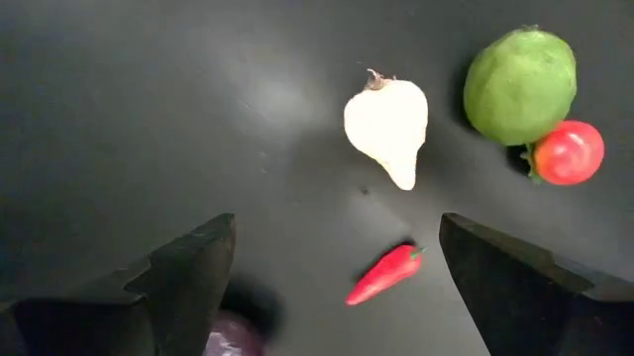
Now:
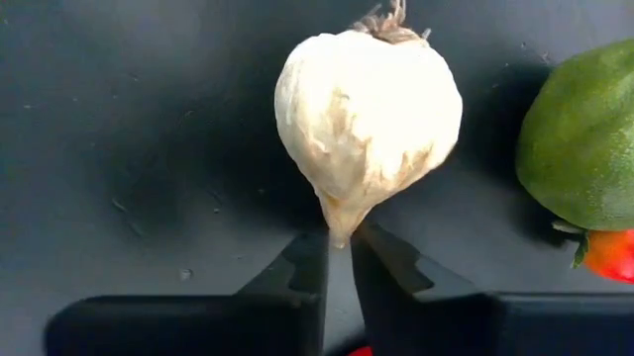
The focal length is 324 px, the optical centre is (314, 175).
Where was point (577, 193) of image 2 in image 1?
[484, 122]
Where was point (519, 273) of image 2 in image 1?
[508, 193]
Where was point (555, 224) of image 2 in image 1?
[521, 155]
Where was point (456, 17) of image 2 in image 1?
[417, 42]
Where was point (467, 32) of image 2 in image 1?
[426, 48]
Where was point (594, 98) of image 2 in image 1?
[479, 70]
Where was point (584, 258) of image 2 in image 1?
[533, 169]
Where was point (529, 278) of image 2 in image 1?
[518, 196]
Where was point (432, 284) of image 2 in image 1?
on the gripper
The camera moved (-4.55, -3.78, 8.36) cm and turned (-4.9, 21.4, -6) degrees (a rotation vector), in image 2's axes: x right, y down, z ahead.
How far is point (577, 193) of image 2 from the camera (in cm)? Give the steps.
Same point in image 1: (484, 122)
Lens distortion: small
With the camera's turn undone = (484, 122) rotated by (4.9, -21.4, 6) degrees = (357, 111)
Parallax in x = 357 - 577 = -220 px
Pixels from centre = 357 - 314 = 43 px
Depth = (focal length * move right - pixels from centre * move ahead) / parallax = (324 * (-4.55) - 43 * 8.36) / (-220) = (-1474.2 - 359.48) / (-220) = -1833.68 / (-220) = 8.3 cm
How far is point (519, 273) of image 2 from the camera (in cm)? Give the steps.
Same point in image 1: (508, 193)
Lens distortion: small
With the camera's turn undone = (508, 193) rotated by (4.9, -21.4, 6) degrees = (367, 176)
Parallax in x = 367 - 519 = -152 px
Pixels from centre = 367 - 314 = 53 px
Depth = (focal length * move right - pixels from centre * move ahead) / parallax = (324 * (-4.55) - 53 * 8.36) / (-152) = (-1474.2 - 443.08) / (-152) = -1917.28 / (-152) = 12.6 cm
